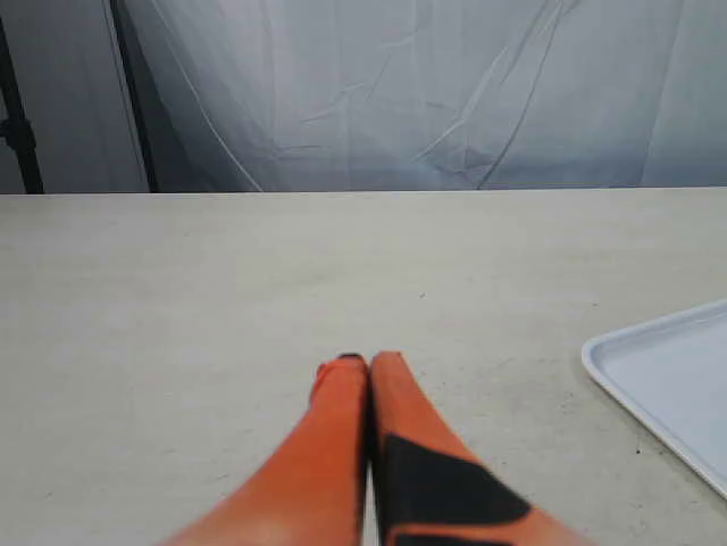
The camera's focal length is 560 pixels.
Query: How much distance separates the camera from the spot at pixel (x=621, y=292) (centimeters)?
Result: It's about 51.6 centimeters away.
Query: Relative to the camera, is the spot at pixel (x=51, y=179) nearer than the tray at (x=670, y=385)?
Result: Nope
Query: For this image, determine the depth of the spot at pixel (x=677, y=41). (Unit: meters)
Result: Roughly 0.713 meters.
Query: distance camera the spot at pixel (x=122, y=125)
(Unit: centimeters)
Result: Somewhere near 81.7 centimeters.
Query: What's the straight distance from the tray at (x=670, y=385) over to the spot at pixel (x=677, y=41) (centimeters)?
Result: Somewhere around 50.4 centimeters.
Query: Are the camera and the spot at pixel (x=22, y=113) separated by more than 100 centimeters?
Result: Nope
